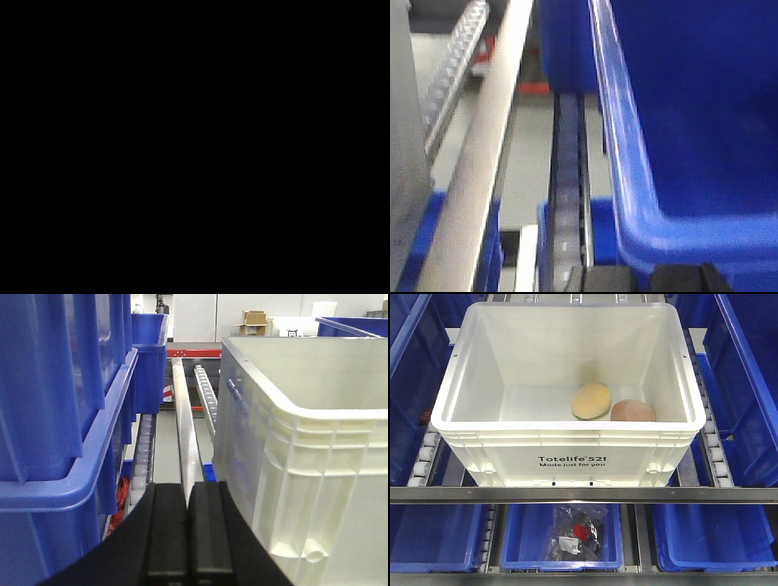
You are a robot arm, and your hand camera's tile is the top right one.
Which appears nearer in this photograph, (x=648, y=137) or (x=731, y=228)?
(x=731, y=228)

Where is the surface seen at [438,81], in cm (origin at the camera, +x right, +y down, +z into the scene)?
(-19.1, -8.5, 77.7)

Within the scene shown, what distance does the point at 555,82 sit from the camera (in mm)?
744

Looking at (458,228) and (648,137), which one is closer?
(458,228)

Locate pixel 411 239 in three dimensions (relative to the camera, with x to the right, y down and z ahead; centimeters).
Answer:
(-14.0, 7.7, 47.8)

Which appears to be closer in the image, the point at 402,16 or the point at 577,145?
the point at 402,16

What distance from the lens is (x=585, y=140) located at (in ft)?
2.116

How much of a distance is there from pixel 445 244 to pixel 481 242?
0.025m

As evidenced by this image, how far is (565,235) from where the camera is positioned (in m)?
0.481

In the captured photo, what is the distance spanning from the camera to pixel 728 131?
65.8 centimetres

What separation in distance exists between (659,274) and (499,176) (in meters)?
0.415

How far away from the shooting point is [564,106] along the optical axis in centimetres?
71.3

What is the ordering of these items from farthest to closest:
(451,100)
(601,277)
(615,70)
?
(451,100) > (615,70) > (601,277)

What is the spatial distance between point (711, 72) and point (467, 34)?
431 millimetres

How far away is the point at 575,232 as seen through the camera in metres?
0.487

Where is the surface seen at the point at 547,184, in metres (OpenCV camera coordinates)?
(-0.036, 0.039, 0.576)

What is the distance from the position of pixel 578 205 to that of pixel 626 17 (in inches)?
9.42

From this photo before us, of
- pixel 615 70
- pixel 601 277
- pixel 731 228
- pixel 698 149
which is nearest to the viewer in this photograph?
pixel 601 277

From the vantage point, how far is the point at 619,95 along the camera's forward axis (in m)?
0.357

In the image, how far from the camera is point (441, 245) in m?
0.410

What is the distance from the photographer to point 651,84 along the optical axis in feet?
2.272

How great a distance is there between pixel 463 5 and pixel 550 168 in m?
0.591

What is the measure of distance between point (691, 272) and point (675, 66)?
0.585 m
